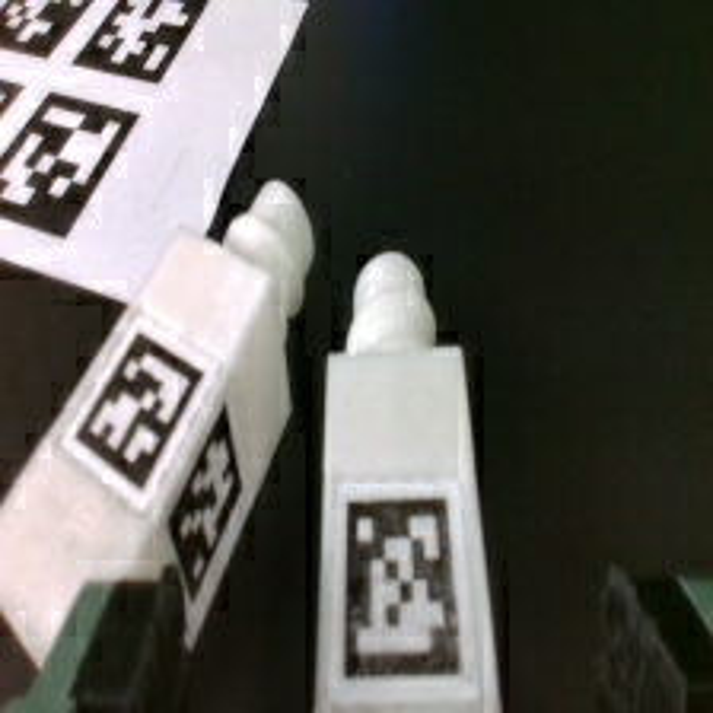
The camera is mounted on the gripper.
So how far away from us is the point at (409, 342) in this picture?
~12.1 centimetres.
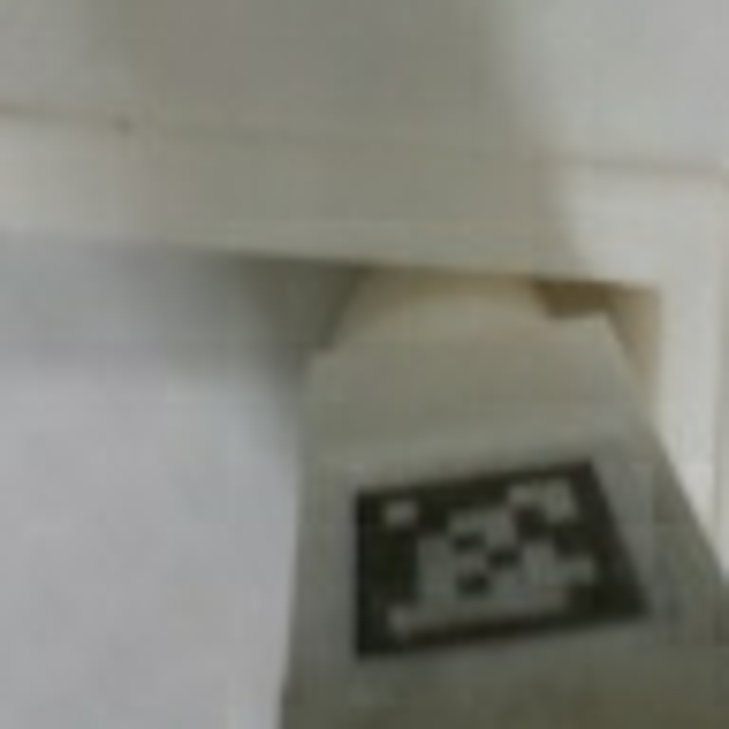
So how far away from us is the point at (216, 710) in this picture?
~15.5 centimetres.
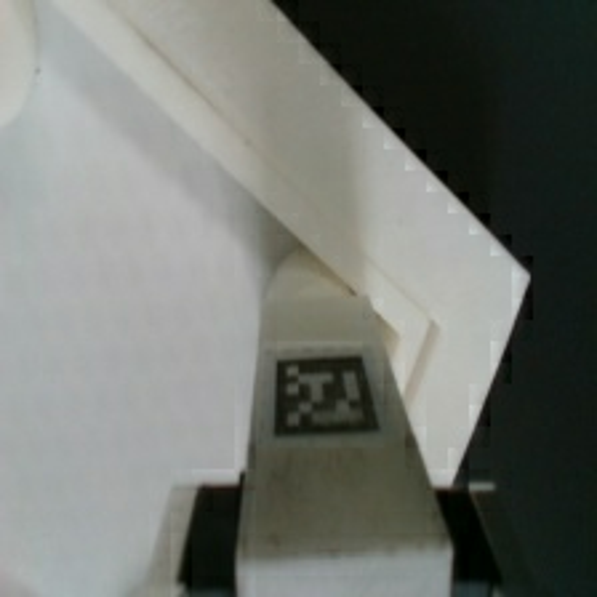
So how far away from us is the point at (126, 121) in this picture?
~13.4 centimetres.
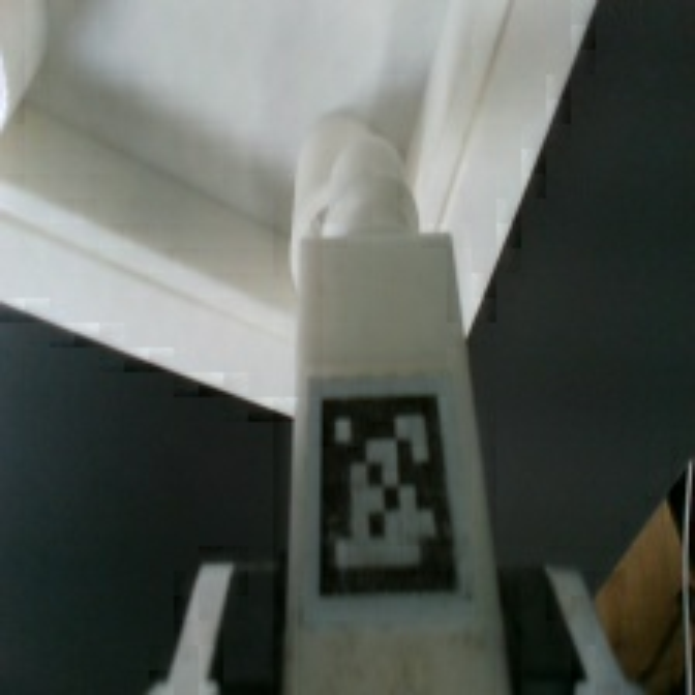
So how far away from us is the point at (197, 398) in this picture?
~21.8 centimetres.
